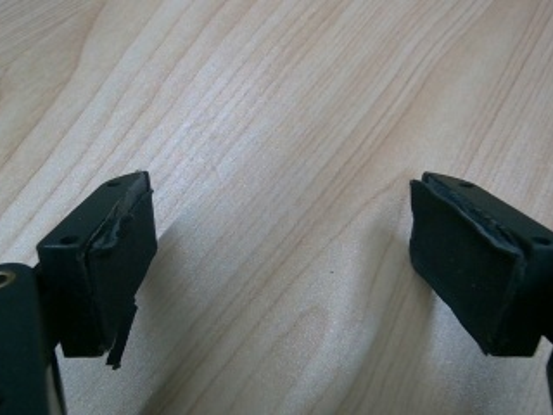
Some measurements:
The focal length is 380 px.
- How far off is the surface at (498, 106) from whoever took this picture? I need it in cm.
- 12.9 centimetres.
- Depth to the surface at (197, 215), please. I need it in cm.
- 10.7 centimetres.
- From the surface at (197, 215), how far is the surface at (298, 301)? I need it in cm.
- 3.7 centimetres.
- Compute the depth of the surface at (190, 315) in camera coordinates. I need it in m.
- 0.095 metres.
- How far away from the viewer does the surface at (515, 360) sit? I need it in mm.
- 94 millimetres.
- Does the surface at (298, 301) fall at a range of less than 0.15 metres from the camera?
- Yes.
